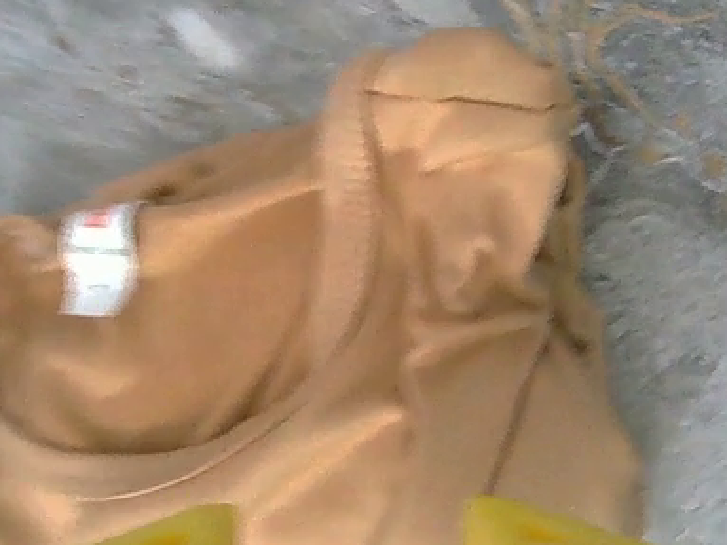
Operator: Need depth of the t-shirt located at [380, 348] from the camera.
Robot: 0.168 m from the camera.
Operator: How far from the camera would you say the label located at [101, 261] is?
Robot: I'd say 0.199 m.
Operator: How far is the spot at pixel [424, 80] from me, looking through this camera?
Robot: Looks like 0.151 m.
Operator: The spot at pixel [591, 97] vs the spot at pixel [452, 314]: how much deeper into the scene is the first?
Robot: It's 0.028 m farther away.
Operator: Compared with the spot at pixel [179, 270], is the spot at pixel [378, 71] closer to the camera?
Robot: yep
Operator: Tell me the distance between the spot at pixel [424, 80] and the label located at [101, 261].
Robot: Close to 0.103 m.
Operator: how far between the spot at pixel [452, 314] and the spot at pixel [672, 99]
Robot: I'd say 0.077 m.
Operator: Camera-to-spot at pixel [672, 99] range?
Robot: About 0.178 m.
